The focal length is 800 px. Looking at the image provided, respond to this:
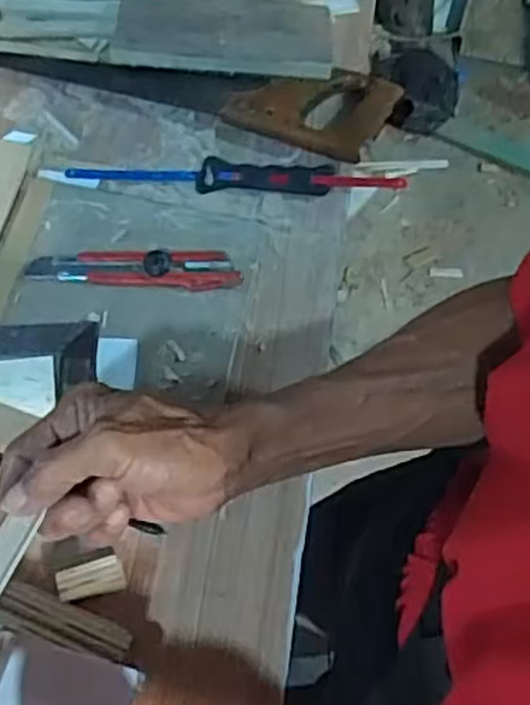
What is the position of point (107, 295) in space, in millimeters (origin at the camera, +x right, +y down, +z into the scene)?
(-126, -46, 630)

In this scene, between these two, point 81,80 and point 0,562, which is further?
point 81,80

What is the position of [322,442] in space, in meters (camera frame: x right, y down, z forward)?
(0.029, 0.046, 0.426)

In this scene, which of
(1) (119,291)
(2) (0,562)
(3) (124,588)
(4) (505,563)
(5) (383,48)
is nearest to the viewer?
(4) (505,563)

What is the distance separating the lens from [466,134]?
171.7cm

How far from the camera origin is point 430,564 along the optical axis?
17.31 inches

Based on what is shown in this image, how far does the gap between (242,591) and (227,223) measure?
30.0 centimetres

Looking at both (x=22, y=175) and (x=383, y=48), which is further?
(x=383, y=48)

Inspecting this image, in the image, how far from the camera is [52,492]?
0.384m

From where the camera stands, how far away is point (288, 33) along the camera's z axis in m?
0.768

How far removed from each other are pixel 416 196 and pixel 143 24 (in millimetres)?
986

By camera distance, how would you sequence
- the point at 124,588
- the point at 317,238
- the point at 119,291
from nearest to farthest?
1. the point at 124,588
2. the point at 119,291
3. the point at 317,238

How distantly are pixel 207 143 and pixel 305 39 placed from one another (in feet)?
0.515

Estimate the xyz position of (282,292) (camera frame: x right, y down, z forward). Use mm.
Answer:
(14, -51, 667)

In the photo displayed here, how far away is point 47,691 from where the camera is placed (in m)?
0.478

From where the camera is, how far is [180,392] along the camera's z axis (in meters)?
0.611

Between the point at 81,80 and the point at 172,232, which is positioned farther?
the point at 81,80

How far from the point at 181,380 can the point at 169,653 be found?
18.8 centimetres

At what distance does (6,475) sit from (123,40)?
49.5 cm

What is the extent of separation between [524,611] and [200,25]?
2.071 feet

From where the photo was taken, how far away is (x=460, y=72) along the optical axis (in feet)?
5.769

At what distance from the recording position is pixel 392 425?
0.430 metres

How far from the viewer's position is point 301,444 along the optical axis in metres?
0.423
